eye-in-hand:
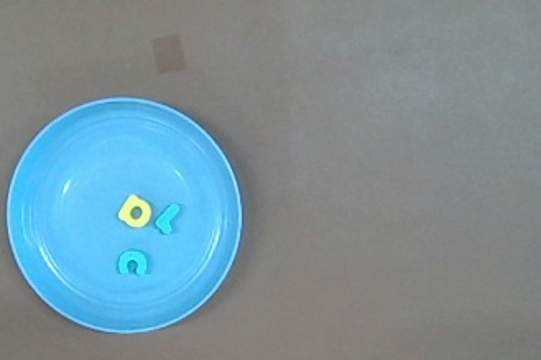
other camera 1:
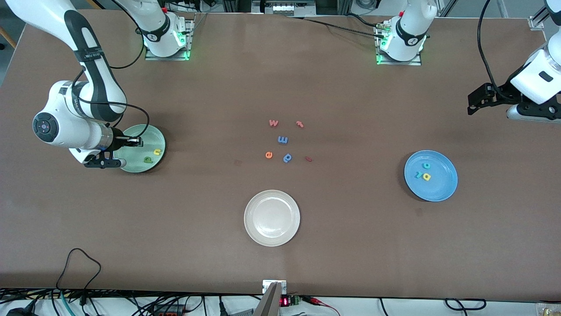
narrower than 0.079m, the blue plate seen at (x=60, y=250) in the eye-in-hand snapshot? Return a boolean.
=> False
